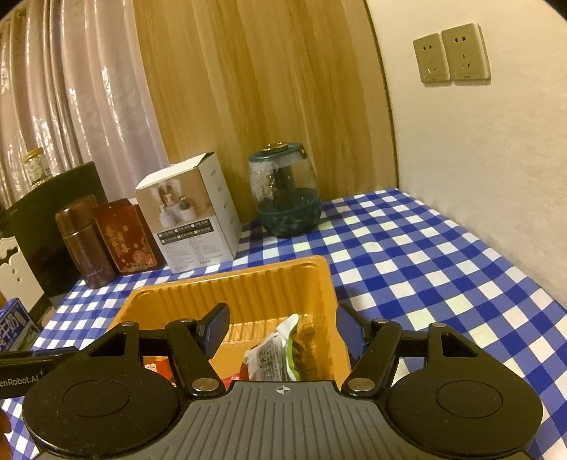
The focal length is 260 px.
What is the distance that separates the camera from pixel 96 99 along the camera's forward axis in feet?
3.433

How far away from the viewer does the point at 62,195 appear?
59.2 centimetres

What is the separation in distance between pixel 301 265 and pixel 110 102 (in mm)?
1469

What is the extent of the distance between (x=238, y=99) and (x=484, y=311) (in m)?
0.545

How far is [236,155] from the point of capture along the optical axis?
526mm

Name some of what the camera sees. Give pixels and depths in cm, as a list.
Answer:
- green-and-white wrapped snack (292, 349): 23.9 cm

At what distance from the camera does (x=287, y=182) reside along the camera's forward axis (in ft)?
1.451

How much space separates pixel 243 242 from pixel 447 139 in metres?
0.429

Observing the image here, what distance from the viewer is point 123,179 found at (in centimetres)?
128.6

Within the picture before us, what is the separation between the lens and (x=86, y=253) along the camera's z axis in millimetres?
456

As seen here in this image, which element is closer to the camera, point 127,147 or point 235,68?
point 235,68

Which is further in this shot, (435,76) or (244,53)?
(244,53)

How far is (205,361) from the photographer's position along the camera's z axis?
0.067 m

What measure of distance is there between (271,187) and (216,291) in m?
0.209

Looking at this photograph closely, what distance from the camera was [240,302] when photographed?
317 millimetres

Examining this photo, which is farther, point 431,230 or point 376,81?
point 376,81

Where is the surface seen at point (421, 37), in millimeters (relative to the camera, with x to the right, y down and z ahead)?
(238, -357, 303)

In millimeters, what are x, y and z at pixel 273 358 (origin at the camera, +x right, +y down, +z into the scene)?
(-9, 104, 228)
